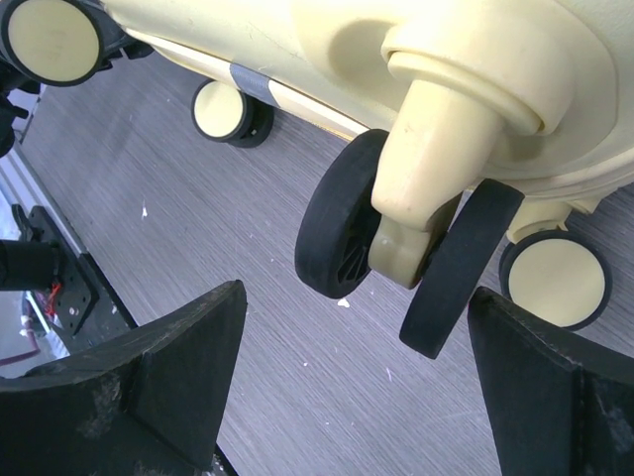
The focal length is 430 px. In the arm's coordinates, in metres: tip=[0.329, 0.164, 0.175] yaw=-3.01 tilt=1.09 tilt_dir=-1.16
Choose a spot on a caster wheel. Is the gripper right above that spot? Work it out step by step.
Caster wheel: at (553, 267)
Going straight down, the gripper lands at: (354, 295)
Error right in the image ≈ 0.057 m
Error up in the image ≈ 0.017 m
Image right, in the arm's axes = (cos(yaw), sin(yaw)) = (cos(-3.01), sin(-3.01)) = (-0.991, -0.131)
Image up, in the arm's axes = (-sin(yaw), cos(yaw)) = (0.131, -0.991)
Move = error right · image right + error up · image up = 0.057 · (-0.991, -0.131) + 0.017 · (0.131, -0.991) = (-0.054, -0.024) m
New position = tip + move = (0.329, 0.164) + (-0.054, -0.024) = (0.275, 0.140) m
Distance to move = √((-0.054)² + (-0.024)²) = 0.059 m
Lined up (within 0.02 m)? 0.059 ≥ 0.02, so no
